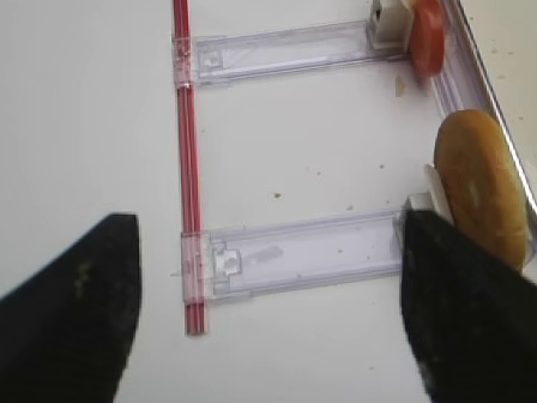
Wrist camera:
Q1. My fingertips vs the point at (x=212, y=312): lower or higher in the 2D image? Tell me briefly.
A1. The fingertips are higher in the 2D image.

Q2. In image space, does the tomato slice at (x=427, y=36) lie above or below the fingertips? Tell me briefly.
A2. In the shot, the tomato slice at (x=427, y=36) is above the fingertips.

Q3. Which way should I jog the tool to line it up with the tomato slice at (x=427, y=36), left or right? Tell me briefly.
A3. The lateral correction needed for the tomato slice at (x=427, y=36) is to the right.

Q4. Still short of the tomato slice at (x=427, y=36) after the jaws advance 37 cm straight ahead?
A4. no

